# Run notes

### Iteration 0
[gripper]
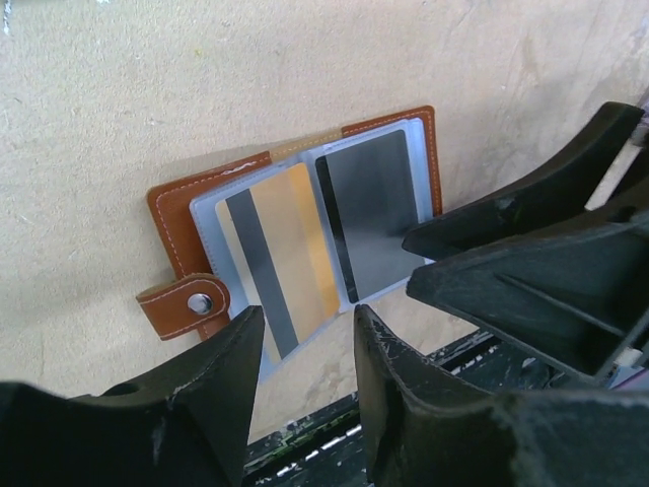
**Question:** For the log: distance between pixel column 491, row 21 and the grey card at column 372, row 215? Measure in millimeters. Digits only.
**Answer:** 138

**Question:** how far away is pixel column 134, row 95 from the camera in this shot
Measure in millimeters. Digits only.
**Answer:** 154

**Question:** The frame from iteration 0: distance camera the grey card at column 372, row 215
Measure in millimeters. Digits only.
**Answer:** 213


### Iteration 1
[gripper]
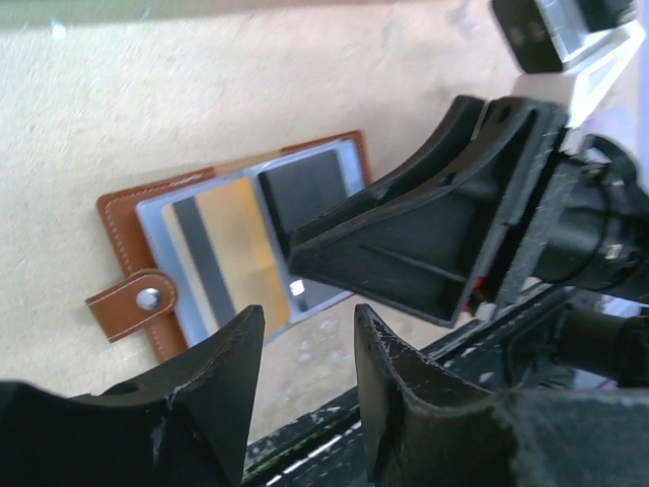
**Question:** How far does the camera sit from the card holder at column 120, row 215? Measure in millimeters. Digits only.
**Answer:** 169


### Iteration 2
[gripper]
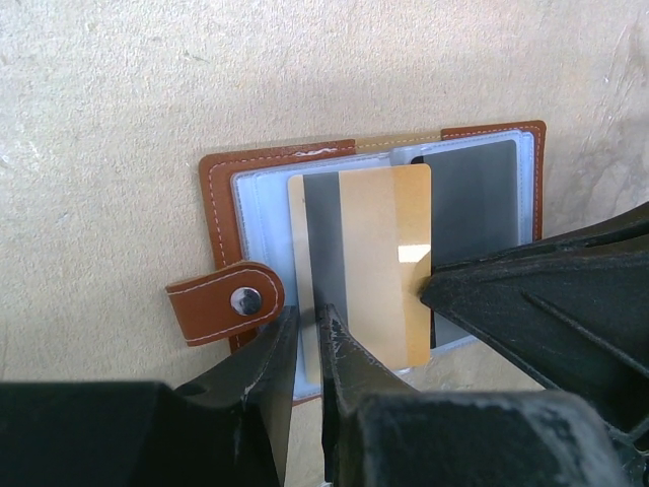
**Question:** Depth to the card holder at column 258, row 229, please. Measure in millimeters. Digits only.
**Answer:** 139

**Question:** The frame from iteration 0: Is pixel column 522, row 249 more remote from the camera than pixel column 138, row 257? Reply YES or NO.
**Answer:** NO.


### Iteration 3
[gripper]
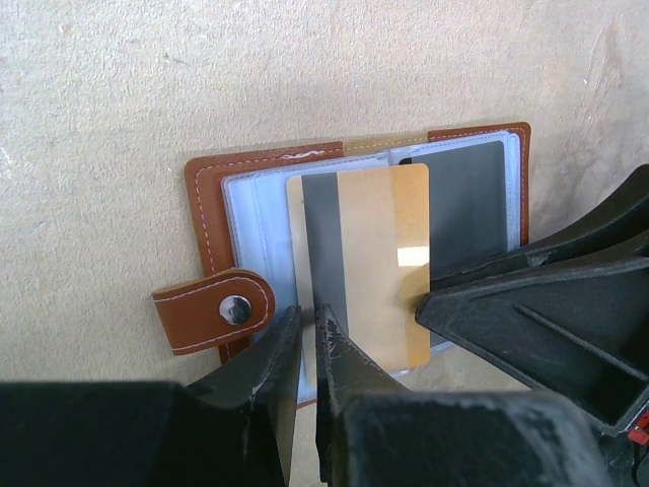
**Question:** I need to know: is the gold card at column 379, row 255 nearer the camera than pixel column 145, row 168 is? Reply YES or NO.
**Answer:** NO.

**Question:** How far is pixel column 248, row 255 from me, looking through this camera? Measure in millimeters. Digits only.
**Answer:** 137

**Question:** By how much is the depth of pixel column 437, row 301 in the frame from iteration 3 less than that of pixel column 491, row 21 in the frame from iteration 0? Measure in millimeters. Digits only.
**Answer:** 83

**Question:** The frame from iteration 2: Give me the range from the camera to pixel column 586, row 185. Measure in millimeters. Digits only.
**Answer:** 217

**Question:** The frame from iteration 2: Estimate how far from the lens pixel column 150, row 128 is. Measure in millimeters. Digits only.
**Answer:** 124

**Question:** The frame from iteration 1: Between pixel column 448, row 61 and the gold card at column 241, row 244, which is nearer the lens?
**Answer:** gold card at column 241, row 244

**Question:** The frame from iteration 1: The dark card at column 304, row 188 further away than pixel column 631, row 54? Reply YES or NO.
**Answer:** YES.

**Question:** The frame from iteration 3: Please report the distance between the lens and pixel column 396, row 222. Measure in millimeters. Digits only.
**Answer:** 150

